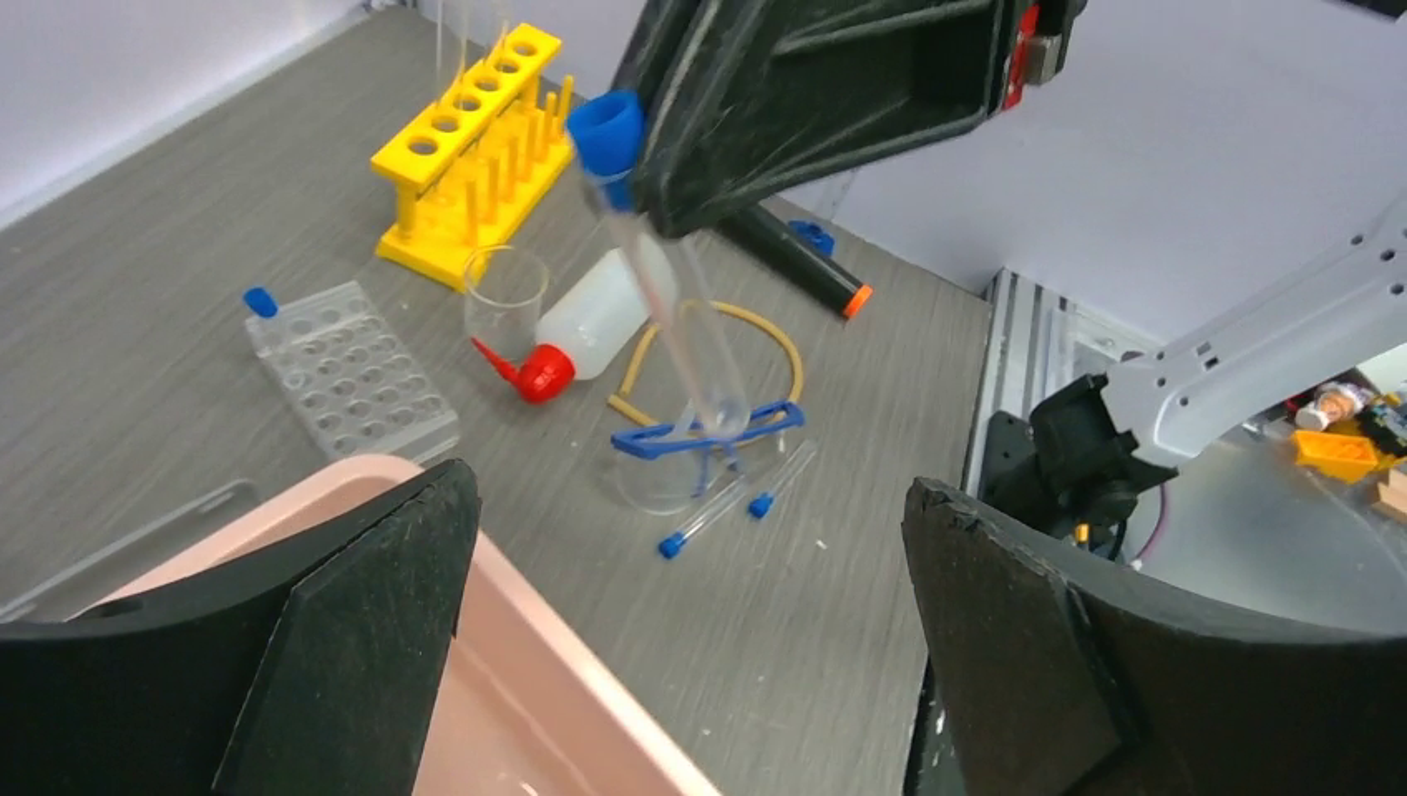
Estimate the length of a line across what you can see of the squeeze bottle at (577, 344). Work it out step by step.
True size ≈ 6.0 cm
Opposite edges: (552, 306), (598, 375)
Size in the image = √((598 - 552)² + (375 - 306)²) = 83 px
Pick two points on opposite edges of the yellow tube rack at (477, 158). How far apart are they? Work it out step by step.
True size ≈ 12.2 cm
Opposite edges: (422, 111), (538, 200)
Size in the image = √((538 - 422)² + (200 - 111)²) = 146 px
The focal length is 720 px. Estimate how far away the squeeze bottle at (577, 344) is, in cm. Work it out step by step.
Depth = focal length · true size / size in the image = 720 · 6.0 / 83 = 52.0 cm
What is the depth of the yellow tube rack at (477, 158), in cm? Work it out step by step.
Depth = focal length · true size / size in the image = 720 · 12.2 / 146 = 60.2 cm
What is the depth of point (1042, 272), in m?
0.77
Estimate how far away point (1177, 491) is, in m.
0.65
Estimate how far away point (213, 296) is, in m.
0.50
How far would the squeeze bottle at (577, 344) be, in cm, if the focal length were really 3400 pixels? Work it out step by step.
Depth = focal length · true size / size in the image = 3400 · 6.0 / 83 = 245.8 cm
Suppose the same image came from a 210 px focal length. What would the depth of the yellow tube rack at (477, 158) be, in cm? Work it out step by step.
Depth = focal length · true size / size in the image = 210 · 12.2 / 146 = 17.5 cm
